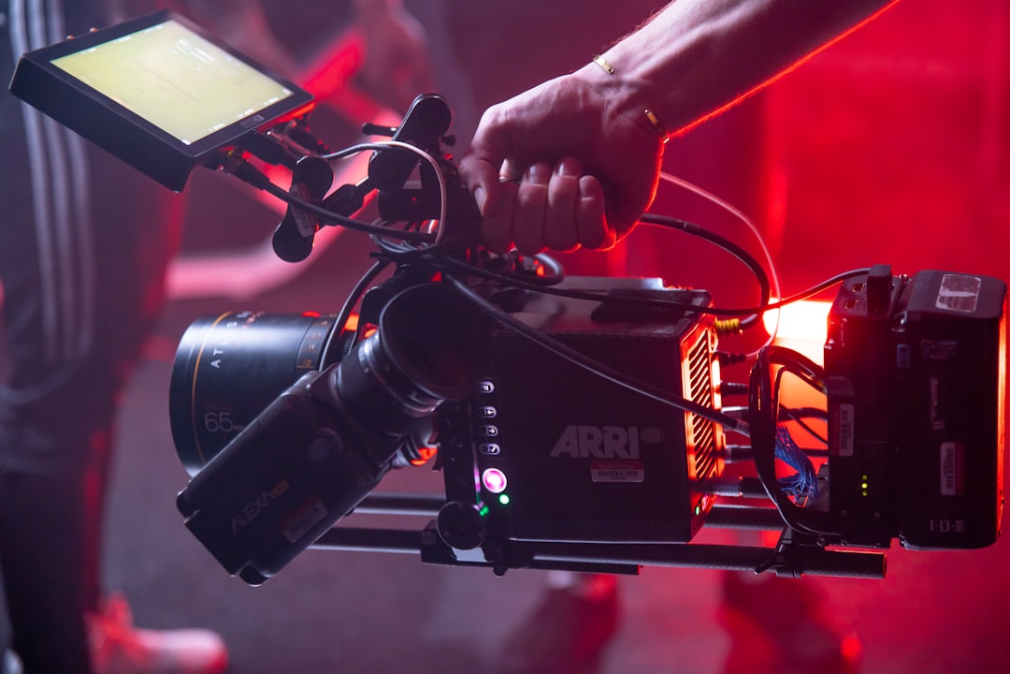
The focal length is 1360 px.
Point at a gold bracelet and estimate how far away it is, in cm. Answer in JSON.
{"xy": [647, 111], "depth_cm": 81.2}
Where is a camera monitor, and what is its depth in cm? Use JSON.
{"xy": [155, 94], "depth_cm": 79.1}
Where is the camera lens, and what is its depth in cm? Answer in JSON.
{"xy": [238, 373], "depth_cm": 79.9}
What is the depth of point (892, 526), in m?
0.70
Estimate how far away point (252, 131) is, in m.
0.79
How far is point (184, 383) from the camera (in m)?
0.81
